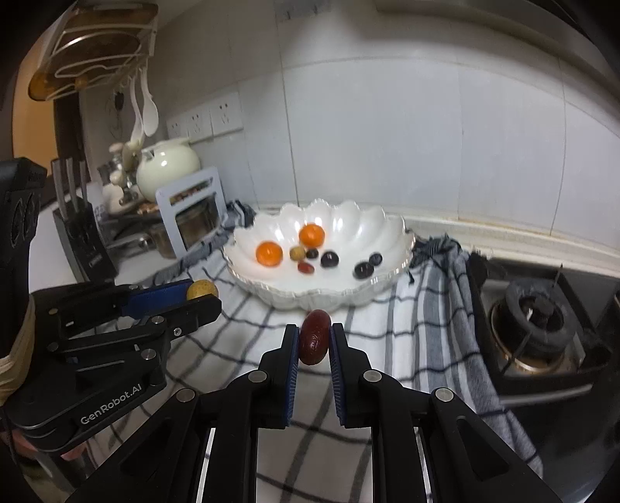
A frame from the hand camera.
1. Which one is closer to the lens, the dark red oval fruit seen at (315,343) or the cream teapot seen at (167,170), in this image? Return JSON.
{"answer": "dark red oval fruit"}
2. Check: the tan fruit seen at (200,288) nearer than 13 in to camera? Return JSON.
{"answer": true}
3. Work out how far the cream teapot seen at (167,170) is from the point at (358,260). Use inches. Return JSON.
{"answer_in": 16.5}
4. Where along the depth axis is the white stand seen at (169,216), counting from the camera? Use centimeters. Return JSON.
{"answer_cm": 38.3}
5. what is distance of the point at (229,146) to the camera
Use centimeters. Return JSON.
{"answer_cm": 47.7}
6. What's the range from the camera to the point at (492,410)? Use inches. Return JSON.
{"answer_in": 5.0}
